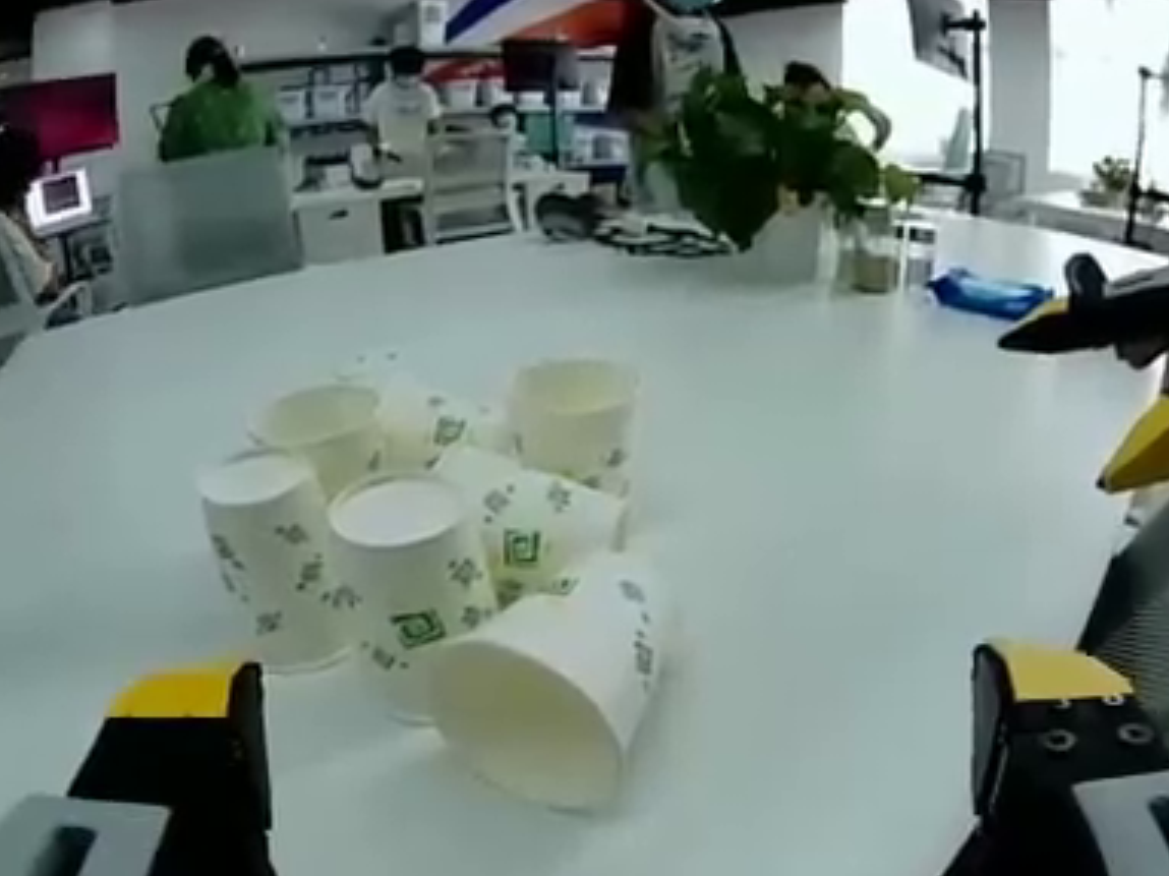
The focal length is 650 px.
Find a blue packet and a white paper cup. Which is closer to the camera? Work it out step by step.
Blue packet: at (959, 288), depth ≈ 75.7 cm
White paper cup: at (569, 401), depth ≈ 32.7 cm
Compare the depths: 32.7 < 75.7
Closer to the camera: white paper cup
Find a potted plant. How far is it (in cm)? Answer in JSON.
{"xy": [770, 163], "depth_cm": 80.4}
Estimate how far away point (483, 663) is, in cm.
17.3
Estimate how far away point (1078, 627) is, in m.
0.234
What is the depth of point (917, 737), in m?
0.196
